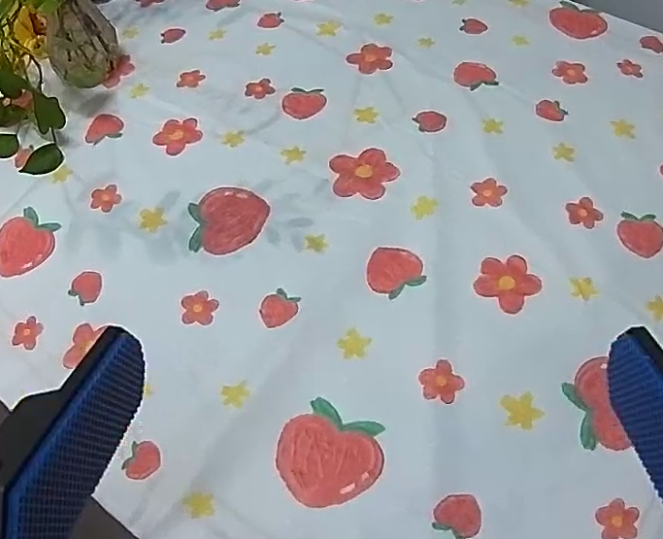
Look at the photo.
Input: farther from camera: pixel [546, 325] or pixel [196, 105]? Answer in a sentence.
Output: Pixel [196, 105] is the farther one.
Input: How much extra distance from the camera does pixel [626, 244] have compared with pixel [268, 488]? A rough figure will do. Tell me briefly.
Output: 8 cm farther.
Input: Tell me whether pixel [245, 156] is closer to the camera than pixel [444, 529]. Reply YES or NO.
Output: NO
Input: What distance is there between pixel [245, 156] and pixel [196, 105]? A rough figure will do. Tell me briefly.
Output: About 11 cm, straight-line.
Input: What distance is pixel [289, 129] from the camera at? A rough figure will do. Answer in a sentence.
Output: The camera is 62 cm from pixel [289, 129].
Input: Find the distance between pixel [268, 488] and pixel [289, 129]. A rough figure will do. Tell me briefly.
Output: Close to 37 cm.
